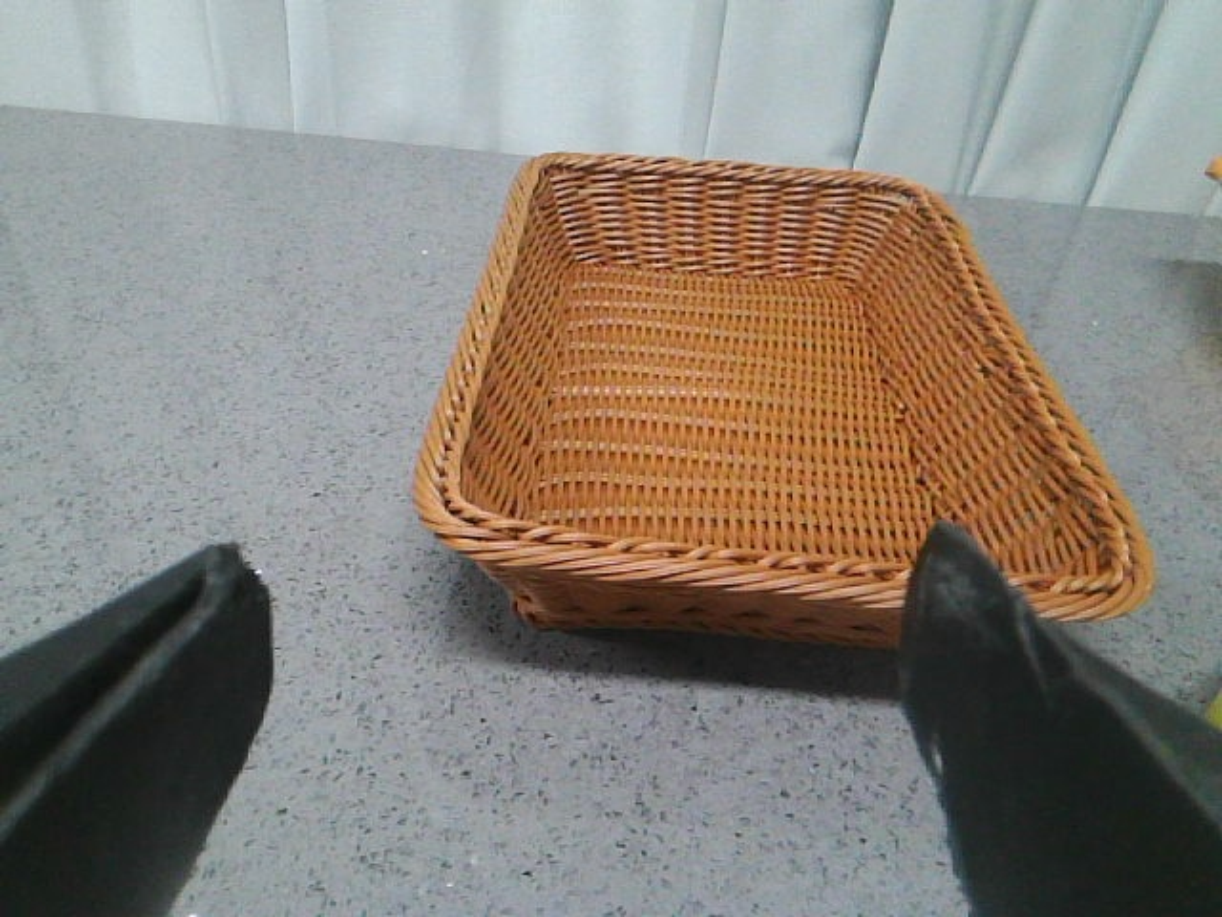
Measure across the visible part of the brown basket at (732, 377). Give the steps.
True size ≈ 24.1 cm
Opposite edges: (445, 384), (1074, 418)
Apparent size = √((1074 - 445)² + (418 - 384)²) = 630 px
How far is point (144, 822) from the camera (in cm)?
8.0
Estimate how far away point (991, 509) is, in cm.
36.9
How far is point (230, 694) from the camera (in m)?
0.092
